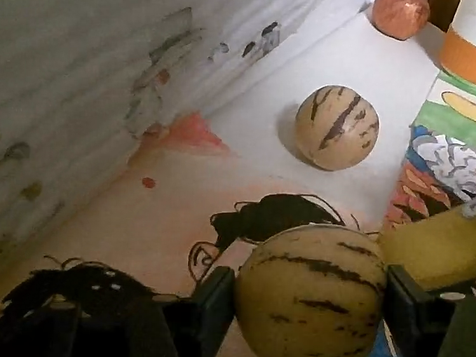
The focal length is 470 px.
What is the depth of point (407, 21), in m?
0.500
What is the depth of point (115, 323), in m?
0.095
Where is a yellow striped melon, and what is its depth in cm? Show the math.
Position in the image: (311, 285)
Edge pixels: (235, 290), (380, 311)
Size in pixels = sqrt((380 - 235)**2 + (311 - 290)**2) = 147 px
Actual size ~ 4.3 cm
Distance = focal length * actual size / size in pixels = 470 * 4.3 / 147 = 13.7 cm
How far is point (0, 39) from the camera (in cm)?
9.8
